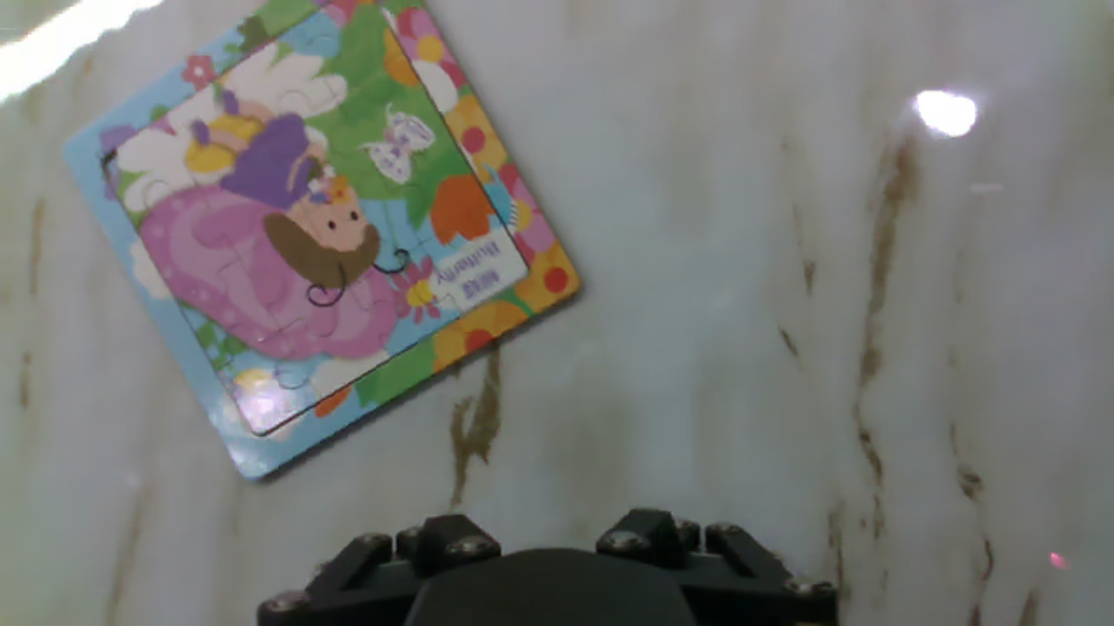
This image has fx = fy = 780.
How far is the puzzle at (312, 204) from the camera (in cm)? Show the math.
Physical span ≈ 14.4 cm
Edge pixels: (220, 40), (414, 383)
Span in the image = √((414 − 220)² + (383 − 40)²) = 394 px
Depth = focal length × physical span / span in the image = 780 × 14.4 / 394 = 28.5 cm
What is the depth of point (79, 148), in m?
0.298
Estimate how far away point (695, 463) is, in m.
0.279
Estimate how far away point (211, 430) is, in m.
0.302
